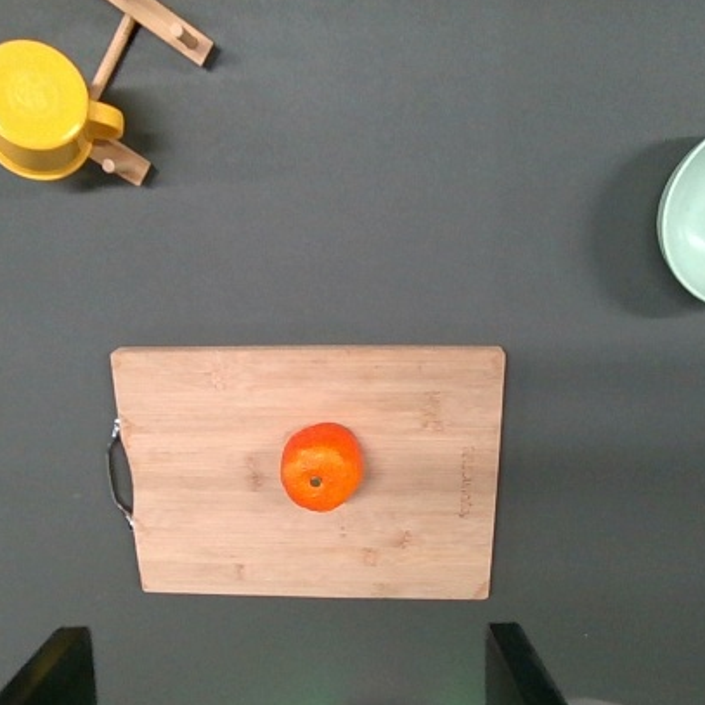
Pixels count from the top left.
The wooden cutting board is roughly 323 mm across.
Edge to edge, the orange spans 66 mm.
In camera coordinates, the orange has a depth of 531 mm.
